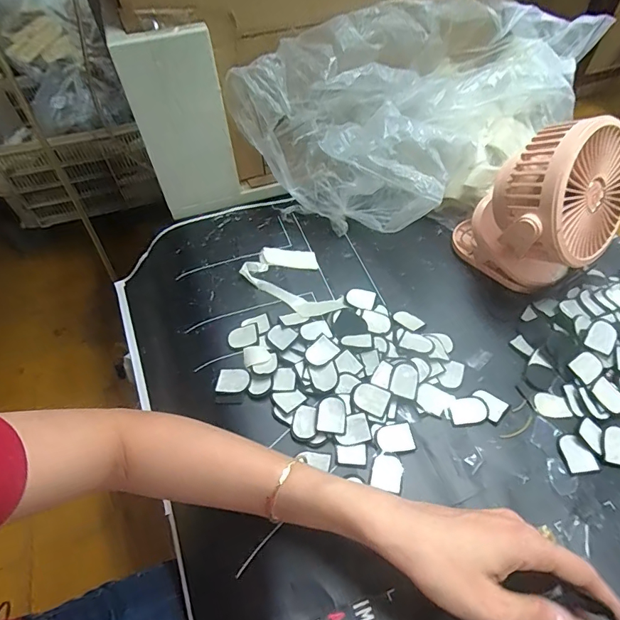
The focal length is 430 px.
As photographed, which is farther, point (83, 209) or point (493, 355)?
point (83, 209)

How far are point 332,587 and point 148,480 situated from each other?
15.6 centimetres

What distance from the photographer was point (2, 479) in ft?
0.736

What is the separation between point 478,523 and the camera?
26.1 cm

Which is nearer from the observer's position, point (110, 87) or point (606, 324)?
point (606, 324)

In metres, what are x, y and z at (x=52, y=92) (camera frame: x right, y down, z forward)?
(-0.648, -0.549, 1.099)

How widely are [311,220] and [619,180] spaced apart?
1.046 ft

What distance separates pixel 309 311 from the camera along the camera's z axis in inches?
17.78

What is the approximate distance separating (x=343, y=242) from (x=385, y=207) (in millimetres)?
73

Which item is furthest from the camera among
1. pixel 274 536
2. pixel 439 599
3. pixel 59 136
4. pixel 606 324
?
pixel 59 136

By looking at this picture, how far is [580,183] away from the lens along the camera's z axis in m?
0.361

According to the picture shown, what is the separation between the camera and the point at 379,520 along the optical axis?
0.860ft

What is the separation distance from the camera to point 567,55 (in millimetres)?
510

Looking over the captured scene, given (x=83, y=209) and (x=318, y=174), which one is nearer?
(x=318, y=174)

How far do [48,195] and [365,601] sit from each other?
1.335 m

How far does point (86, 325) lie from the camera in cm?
154.3

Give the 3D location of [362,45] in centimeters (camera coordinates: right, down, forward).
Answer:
(5.5, -27.4, 45.3)

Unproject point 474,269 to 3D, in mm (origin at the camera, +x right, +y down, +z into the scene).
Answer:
(187, -46, 487)

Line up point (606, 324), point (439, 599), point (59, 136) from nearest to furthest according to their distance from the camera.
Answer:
1. point (439, 599)
2. point (606, 324)
3. point (59, 136)

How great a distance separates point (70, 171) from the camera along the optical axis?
1.188 meters

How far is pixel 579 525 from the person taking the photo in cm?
32.3

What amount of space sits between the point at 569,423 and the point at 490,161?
29.5cm

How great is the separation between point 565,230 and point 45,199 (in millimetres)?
1340
